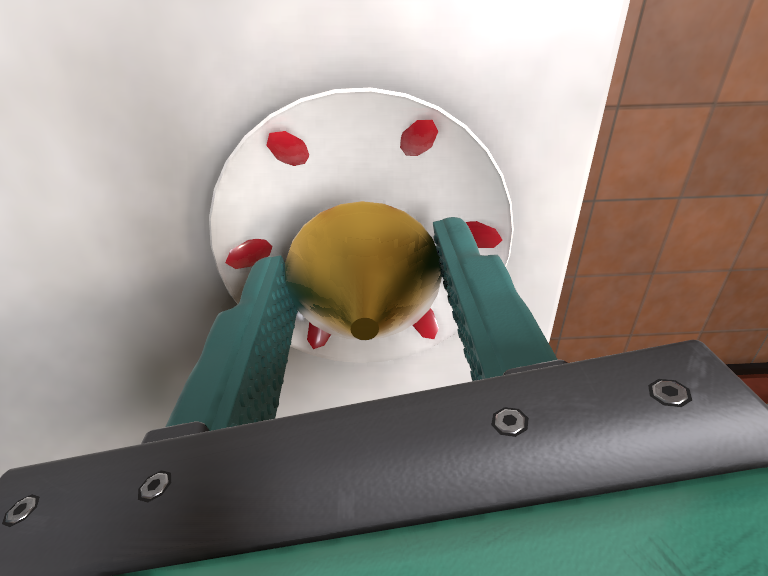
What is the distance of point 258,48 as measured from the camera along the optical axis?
139 millimetres

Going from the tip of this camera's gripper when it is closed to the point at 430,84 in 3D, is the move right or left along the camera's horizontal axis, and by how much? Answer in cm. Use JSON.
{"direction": "right", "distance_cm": 2.3}

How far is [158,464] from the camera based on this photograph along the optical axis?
2.57 inches

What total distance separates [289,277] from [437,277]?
1.89 inches

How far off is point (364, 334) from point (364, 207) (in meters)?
0.04

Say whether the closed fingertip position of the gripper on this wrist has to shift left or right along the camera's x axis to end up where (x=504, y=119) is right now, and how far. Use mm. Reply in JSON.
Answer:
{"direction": "right", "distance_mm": 50}

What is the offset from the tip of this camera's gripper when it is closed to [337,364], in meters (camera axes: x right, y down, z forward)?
(-0.015, 0.046, 0.060)

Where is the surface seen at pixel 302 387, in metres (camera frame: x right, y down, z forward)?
(-0.041, 0.050, 0.219)

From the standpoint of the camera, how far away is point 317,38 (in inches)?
5.44

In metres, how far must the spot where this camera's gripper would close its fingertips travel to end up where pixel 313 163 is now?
0.04

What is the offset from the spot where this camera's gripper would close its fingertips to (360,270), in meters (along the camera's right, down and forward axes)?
(0.001, 0.004, -0.027)

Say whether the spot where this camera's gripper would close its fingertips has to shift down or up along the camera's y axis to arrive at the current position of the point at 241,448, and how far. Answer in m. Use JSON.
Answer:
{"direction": "down", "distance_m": 0.032}

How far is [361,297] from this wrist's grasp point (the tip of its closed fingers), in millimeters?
32

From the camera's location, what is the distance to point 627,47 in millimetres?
916

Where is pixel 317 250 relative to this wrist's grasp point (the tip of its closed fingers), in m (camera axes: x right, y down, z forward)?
(-0.013, -0.002, -0.021)

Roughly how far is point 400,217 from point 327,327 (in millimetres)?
42

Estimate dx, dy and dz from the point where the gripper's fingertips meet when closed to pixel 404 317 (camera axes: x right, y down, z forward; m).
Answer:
(0.014, 0.018, -0.017)

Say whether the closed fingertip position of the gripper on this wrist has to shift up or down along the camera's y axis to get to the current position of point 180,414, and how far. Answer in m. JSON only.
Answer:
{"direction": "down", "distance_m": 0.035}

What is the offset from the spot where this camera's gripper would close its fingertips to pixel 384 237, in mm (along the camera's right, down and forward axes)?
(7, -6, -23)

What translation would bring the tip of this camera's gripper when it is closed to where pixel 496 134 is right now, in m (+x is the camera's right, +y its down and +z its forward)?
(0.048, -0.046, 0.004)
